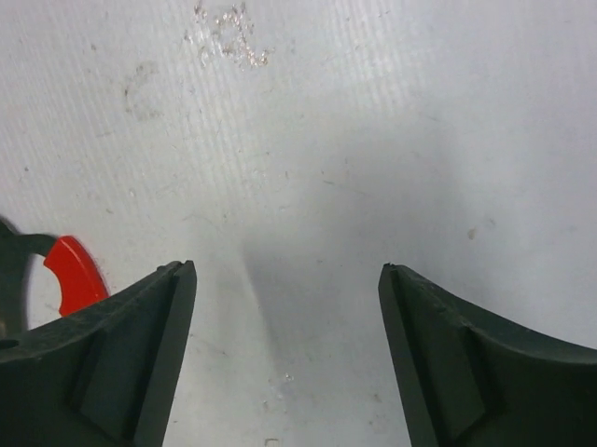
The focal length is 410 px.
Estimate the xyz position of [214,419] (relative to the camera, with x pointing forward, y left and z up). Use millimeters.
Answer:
(204, 43, -100)

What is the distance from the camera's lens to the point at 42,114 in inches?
7.33

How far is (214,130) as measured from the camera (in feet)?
0.569

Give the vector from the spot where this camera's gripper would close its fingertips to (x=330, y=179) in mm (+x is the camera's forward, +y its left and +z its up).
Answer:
(19, -18, 36)

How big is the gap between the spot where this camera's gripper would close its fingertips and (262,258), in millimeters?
34

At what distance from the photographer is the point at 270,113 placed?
167 mm

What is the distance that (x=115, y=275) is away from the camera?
197 mm

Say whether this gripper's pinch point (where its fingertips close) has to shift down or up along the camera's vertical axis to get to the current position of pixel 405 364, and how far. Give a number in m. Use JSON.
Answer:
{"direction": "down", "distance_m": 0.024}

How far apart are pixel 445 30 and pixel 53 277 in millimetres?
212

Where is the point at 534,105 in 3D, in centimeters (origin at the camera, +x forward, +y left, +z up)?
(14.9, -8.8, 4.4)

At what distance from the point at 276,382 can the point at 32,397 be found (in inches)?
5.83

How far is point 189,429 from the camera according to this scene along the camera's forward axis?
0.684 feet

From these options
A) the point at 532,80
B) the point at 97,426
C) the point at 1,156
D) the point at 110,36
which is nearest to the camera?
the point at 97,426

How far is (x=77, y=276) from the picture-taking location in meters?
0.198

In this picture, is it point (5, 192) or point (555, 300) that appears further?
point (5, 192)

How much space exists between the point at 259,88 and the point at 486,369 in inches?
5.28

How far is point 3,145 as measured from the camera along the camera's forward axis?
0.193 metres

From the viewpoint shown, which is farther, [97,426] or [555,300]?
[555,300]

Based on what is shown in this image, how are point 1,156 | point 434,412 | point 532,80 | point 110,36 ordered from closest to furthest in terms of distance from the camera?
point 434,412
point 532,80
point 110,36
point 1,156

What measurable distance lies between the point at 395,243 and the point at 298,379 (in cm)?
8.0

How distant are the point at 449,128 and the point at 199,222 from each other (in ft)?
0.369

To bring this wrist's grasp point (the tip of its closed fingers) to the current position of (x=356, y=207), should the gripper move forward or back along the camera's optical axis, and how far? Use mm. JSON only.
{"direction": "forward", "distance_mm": 20}

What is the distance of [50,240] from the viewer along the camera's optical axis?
0.652 ft

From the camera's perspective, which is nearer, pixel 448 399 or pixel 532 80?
pixel 448 399

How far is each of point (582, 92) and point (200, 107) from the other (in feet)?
0.483

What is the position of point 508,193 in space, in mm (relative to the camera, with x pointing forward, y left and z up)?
(157, -82, 12)

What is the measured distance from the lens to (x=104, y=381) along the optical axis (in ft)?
0.263
